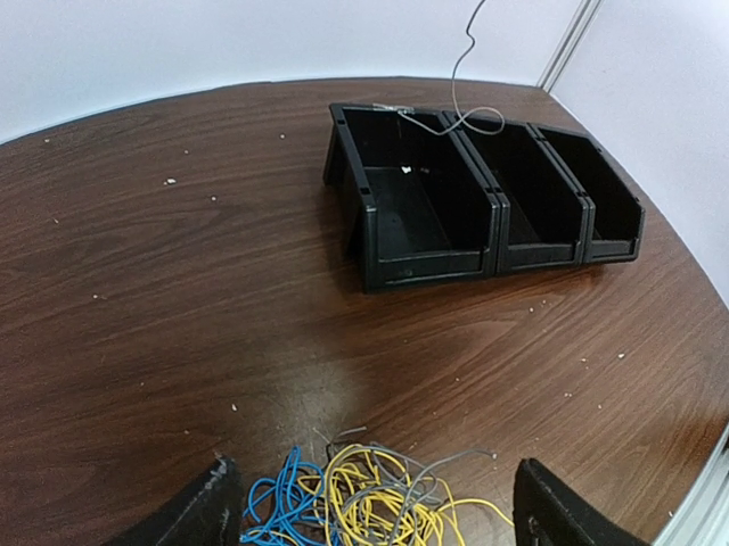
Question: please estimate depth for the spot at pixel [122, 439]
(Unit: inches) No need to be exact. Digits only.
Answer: 8

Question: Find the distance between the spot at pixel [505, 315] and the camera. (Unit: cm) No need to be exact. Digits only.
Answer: 34

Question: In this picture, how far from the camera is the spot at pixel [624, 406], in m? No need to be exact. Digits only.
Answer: 0.32

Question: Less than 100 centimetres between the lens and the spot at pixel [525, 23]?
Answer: yes

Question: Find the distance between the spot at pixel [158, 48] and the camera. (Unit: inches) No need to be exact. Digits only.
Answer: 15

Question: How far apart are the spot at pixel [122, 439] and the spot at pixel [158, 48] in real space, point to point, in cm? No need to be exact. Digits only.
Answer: 46

